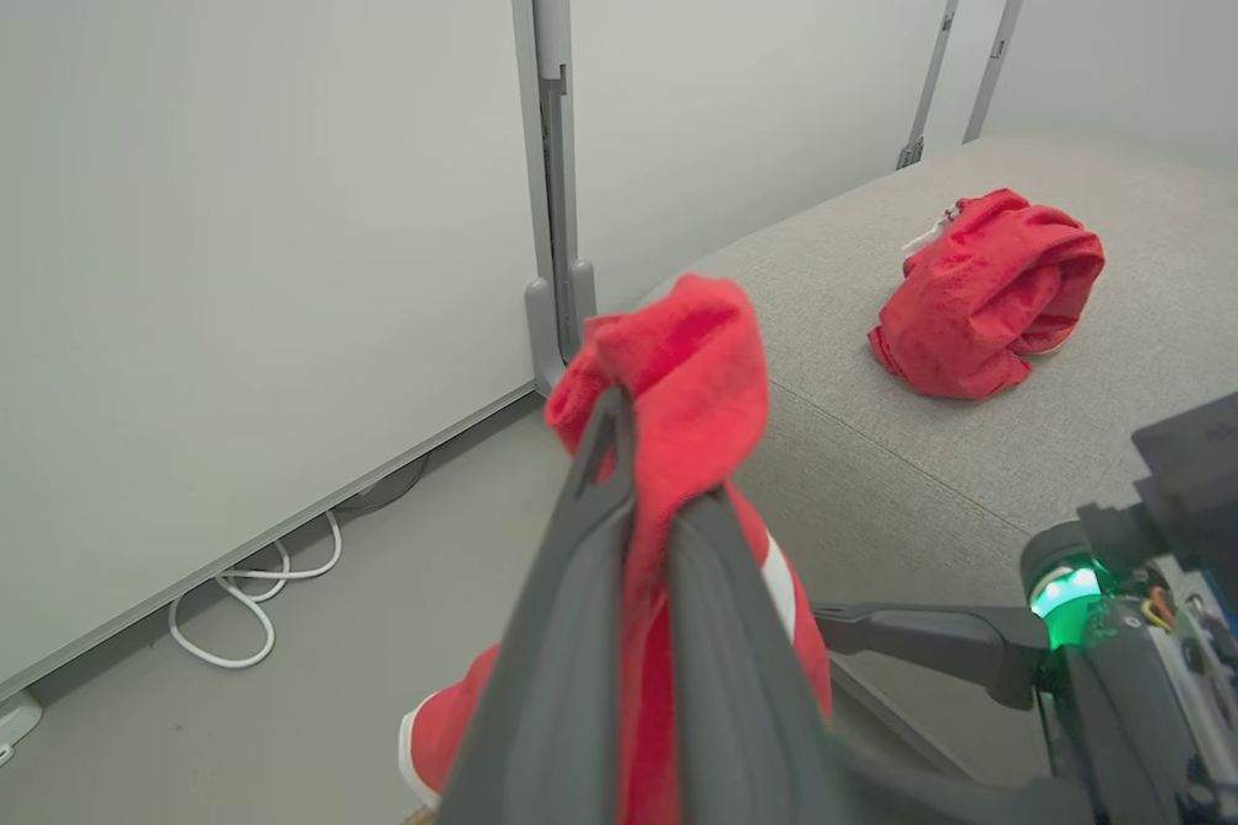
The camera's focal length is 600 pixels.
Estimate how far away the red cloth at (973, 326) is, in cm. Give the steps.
Real size ≈ 14.5 cm
Edge pixels: (940, 394), (1033, 205)
Size in pixels = sqrt((1033 - 940)^2 + (394 - 205)^2) = 211 px
Depth = focal length * real size / size in pixels = 600 * 14.5 / 211 = 41.2 cm
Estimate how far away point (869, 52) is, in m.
1.157
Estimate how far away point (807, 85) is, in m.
1.066
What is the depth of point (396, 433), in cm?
75.2
